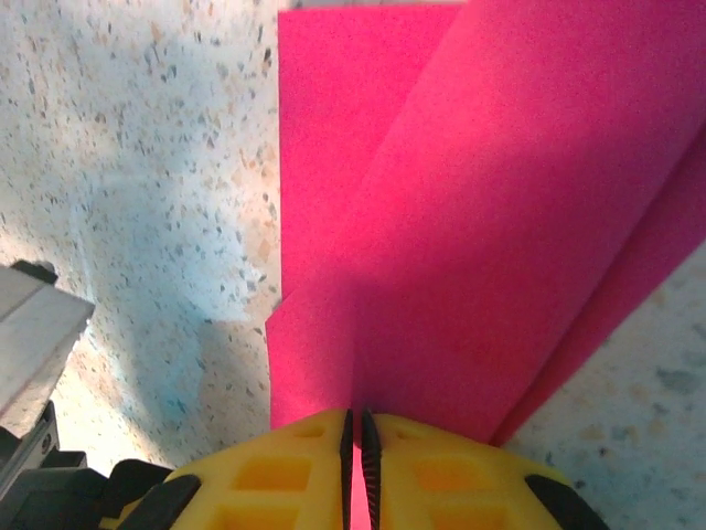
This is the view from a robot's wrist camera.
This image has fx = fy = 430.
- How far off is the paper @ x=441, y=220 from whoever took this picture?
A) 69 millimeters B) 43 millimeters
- A)
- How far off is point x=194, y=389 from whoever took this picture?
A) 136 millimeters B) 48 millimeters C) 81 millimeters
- A)
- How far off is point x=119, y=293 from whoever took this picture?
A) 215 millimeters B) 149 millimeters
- B)
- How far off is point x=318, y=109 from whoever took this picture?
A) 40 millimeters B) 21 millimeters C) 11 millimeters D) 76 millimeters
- D)
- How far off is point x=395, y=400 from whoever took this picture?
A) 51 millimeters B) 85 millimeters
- B)
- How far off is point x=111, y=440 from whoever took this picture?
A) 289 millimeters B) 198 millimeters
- B)
